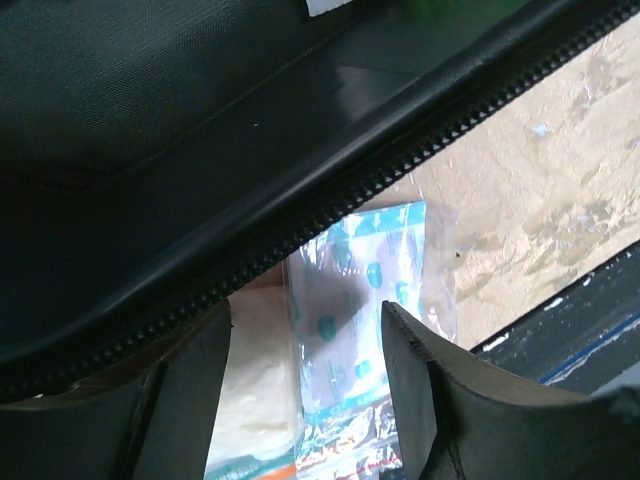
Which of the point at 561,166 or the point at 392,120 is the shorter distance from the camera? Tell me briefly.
The point at 392,120 is closer to the camera.
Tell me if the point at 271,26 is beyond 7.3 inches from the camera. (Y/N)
N
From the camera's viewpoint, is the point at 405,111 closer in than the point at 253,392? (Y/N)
Y
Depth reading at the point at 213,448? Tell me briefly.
6.5 inches or so.
